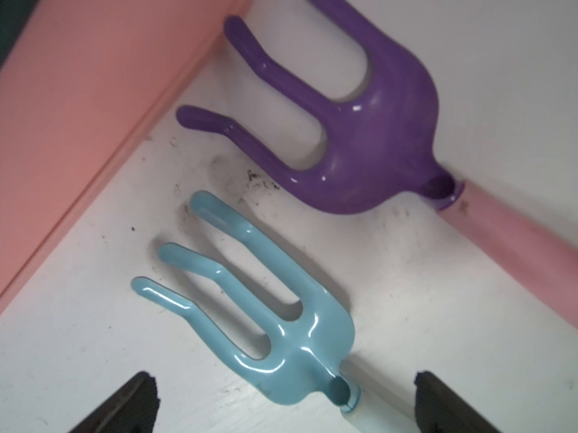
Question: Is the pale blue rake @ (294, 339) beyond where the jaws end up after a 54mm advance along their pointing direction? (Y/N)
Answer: N

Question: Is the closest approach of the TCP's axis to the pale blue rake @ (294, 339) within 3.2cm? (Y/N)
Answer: Y

